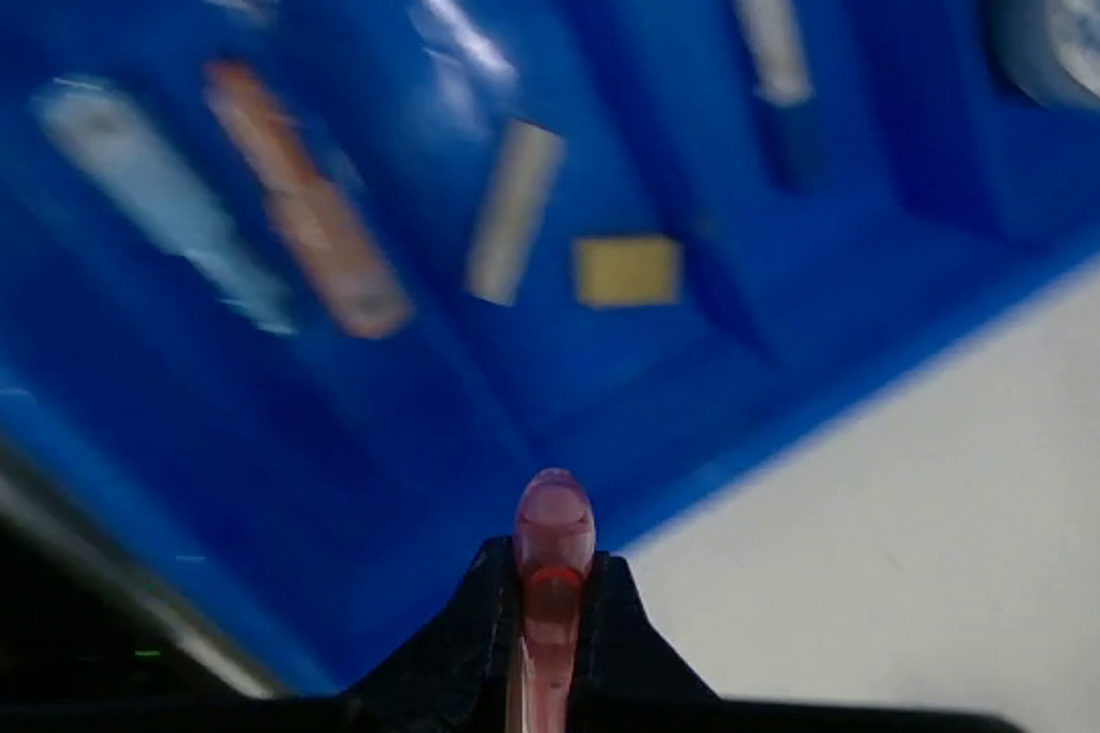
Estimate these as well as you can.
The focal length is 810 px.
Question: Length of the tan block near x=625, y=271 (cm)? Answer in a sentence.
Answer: In the real world, the longest dimension of the tan block near x=625, y=271 is about 3.7 centimetres.

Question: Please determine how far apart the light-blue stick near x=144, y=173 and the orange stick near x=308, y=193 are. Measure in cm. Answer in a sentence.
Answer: The orange stick near x=308, y=193 lies at a distance from the light-blue stick near x=144, y=173 of about 4.2 centimetres.

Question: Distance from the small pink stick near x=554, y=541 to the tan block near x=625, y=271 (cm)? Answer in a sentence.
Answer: The distance separating the tan block near x=625, y=271 and the small pink stick near x=554, y=541 is roughly 16.6 centimetres.

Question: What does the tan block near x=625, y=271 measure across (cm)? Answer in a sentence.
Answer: From the image, the width of the tan block near x=625, y=271 is estimated at 2.3 centimetres.

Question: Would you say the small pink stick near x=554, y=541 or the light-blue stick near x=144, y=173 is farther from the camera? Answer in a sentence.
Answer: Measured from the camera, the farther of the small pink stick near x=554, y=541 and the light-blue stick near x=144, y=173 is the light-blue stick.

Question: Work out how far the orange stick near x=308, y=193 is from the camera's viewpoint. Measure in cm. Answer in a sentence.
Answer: Relative to the camera, the orange stick near x=308, y=193 sits at a depth of 23.0 centimetres.

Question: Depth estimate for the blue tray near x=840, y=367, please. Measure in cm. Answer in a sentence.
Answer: Measured from the camera, the blue tray near x=840, y=367 is 23.4 centimetres away.

